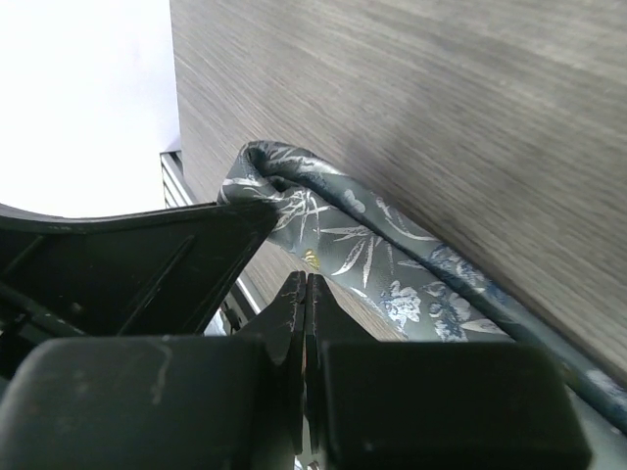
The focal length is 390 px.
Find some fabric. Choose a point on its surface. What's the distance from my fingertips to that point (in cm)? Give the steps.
Where the fingertips would meet: pixel (307, 280), depth ≈ 14.9 cm
Fabric: pixel (336, 224), depth ≈ 15.5 cm
Ahead = object depth − fingertip depth = 15.5 − 14.9 = 0.6 cm
Right of the fingertips ≈ 1.1 cm
Down from the fingertips ≈ -2.2 cm
Straight-line distance = √(ahead² + right² + down²) = √(0.6² + 1.1² + (-2.2)²) = 2.5 cm
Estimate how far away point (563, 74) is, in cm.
9.6
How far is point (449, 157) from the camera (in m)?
0.131
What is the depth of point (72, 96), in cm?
39.7
